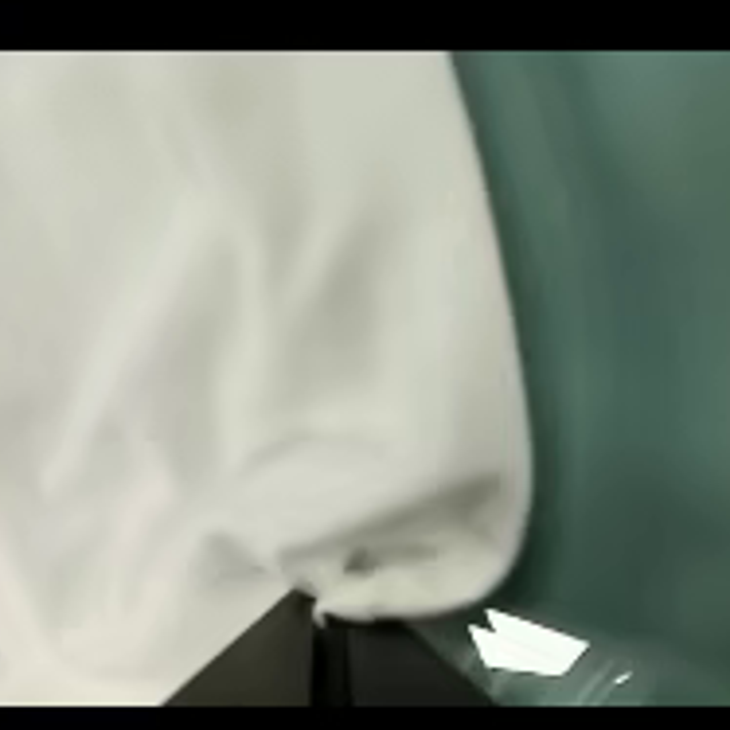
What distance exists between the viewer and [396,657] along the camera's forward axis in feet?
0.477

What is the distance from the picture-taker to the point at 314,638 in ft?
0.516

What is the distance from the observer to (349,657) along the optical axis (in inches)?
5.90

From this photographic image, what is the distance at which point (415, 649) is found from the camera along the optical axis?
0.483 ft

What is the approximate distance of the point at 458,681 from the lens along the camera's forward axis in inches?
5.36
